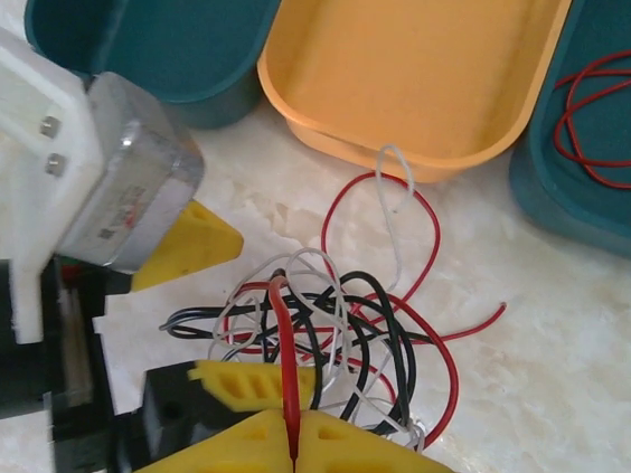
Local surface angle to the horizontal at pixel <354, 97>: 1 deg
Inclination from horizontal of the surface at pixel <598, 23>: 2 deg
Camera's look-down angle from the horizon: 78 deg
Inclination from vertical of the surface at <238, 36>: 86 deg
